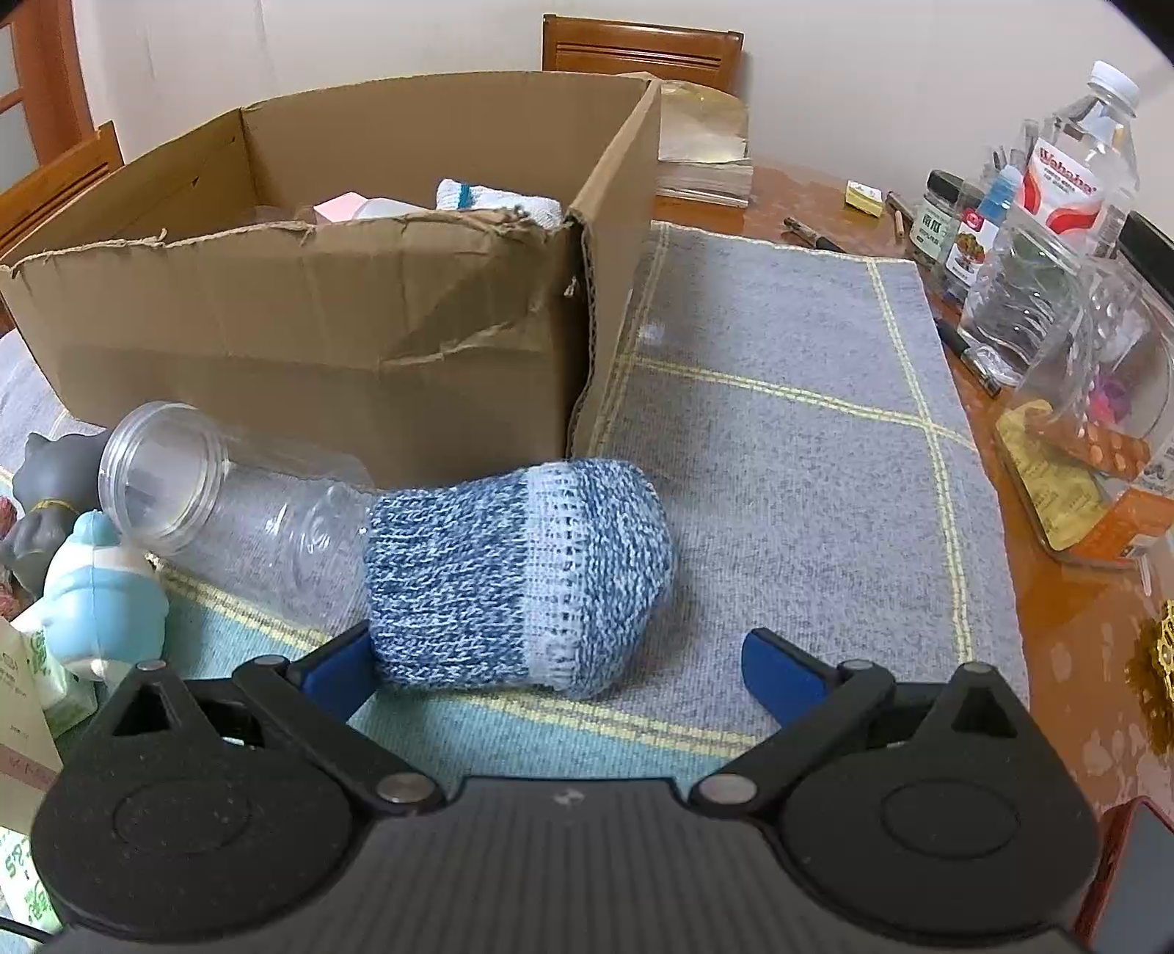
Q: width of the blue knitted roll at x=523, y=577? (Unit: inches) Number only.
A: 2.8
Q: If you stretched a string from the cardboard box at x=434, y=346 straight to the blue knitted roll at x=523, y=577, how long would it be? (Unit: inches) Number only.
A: 2.2
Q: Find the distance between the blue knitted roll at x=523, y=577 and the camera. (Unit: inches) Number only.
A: 4.8
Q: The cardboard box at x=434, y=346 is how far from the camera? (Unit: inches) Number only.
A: 4.6
